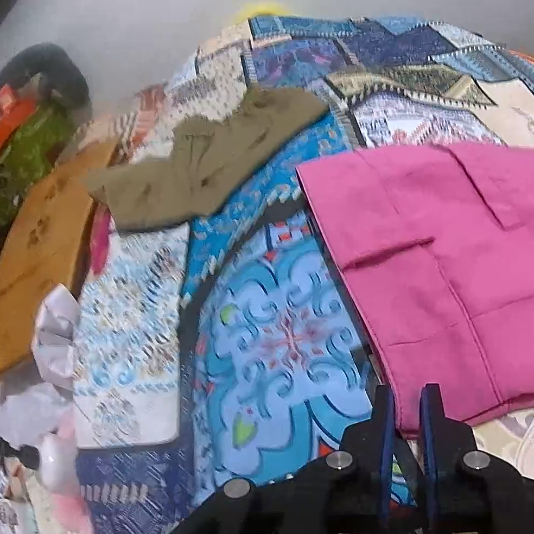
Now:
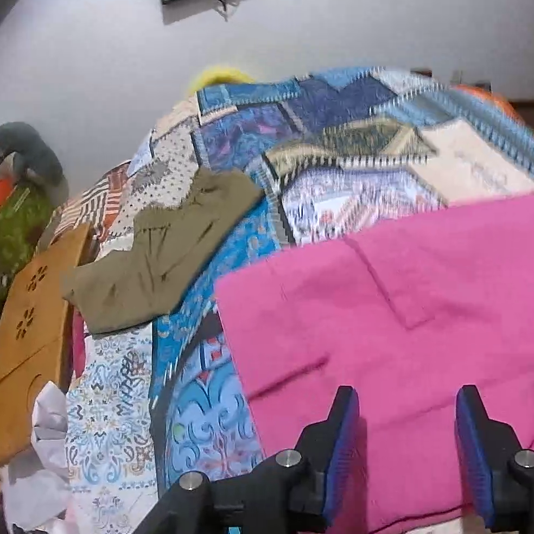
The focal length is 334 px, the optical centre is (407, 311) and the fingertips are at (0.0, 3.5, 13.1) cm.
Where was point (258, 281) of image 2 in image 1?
[348, 167]
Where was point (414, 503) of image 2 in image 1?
[526, 377]
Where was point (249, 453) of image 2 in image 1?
[325, 332]
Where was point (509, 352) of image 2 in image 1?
out of view
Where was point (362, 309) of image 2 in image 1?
[460, 204]
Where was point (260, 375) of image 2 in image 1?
[359, 245]
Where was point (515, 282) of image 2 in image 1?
out of view
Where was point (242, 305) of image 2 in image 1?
[333, 185]
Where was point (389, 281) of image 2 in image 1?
[486, 186]
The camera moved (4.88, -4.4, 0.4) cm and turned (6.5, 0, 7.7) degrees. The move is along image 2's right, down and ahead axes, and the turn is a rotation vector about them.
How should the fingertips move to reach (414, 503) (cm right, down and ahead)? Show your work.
Same point in image 1: (526, 377)
Lens distortion: significant, but it mostly cancels in the depth
With the camera's turn undone = (526, 377) rotated by (-6.5, 0, -7.7) degrees = (540, 400)
Disparity in x = 540 - 414 = 126 px
Pixels from centre = 540 - 407 = 133 px
Depth = (focal length * move right - pixels from centre * move ahead) / disparity = (334 * 4.88 - 133 * 0.4) / 126 = (1629.92 - 53.2) / 126 = 1576.72 / 126 = 12.5 cm
Right of the camera ~ 0.3 cm
Down from the camera ~ 8.1 cm
Offset = (right, down, depth) - fingertips = (0.3, 8.1, 12.5) - (0.0, 3.5, 13.1) = (0.3, 4.6, -0.6) cm
Between the fingers? no
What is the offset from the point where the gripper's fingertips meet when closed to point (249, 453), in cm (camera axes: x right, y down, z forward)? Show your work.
Same point in image 1: (325, 332)
Lens distortion: too large to triangulate
Depth by eye ~ 15.6 cm
Right of the camera ~ -8.7 cm
Down from the camera ~ 7.8 cm
Offset = (right, down, depth) - fingertips = (-8.7, 7.8, 15.6) - (0.0, 3.5, 13.1) = (-8.7, 4.3, 2.5) cm
Between the fingers? no
